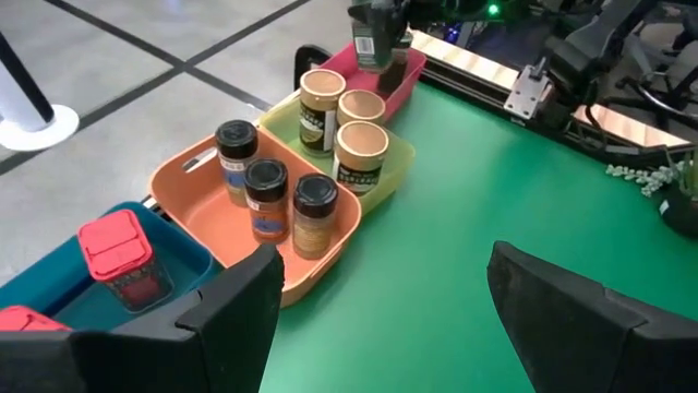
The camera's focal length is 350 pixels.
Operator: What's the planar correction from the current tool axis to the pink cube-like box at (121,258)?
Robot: Left 21.2 cm; down 9.7 cm
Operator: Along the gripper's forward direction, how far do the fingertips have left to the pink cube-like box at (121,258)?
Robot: Roughly 17.3 cm
